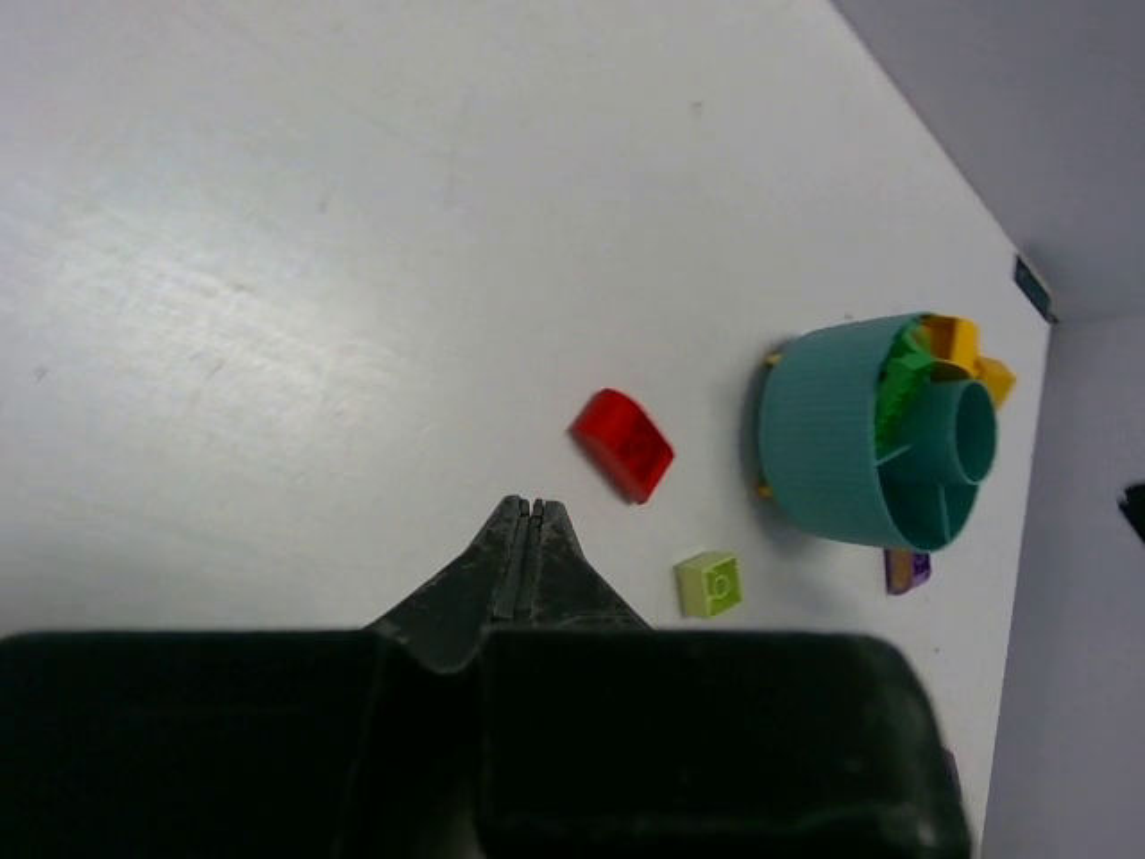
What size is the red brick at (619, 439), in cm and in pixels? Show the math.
Physical span ≈ 6.1 cm
Edges: (587, 402), (658, 484)
Span in the image = √((658 − 587)² + (484 − 402)²) = 108 px
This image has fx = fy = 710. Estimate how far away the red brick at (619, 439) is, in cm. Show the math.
Depth = focal length × physical span / span in the image = 710 × 6.1 / 108 = 40.1 cm
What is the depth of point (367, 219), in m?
0.314
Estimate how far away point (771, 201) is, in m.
0.489
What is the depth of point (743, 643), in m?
0.034
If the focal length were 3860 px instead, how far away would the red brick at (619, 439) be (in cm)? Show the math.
Depth = focal length × physical span / span in the image = 3860 × 6.1 / 108 = 218.0 cm
